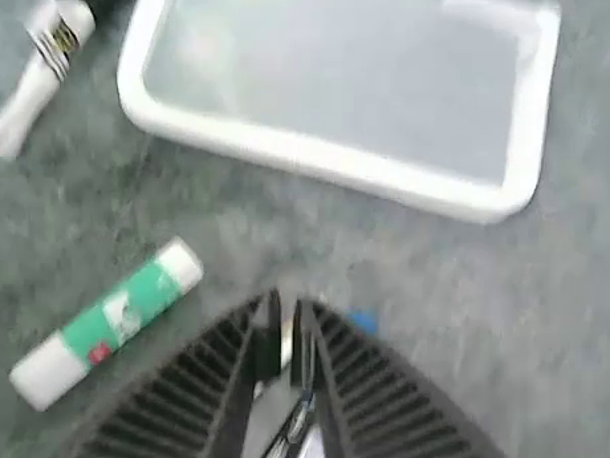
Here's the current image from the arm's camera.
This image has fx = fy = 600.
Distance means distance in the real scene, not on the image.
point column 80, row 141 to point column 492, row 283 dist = 20.5cm
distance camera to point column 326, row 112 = 29.9cm
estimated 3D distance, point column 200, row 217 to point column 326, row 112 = 8.3cm
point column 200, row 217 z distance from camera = 27.5cm
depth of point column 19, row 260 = 25.8cm
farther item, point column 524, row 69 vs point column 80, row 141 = point column 524, row 69
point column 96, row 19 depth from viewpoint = 28.9cm
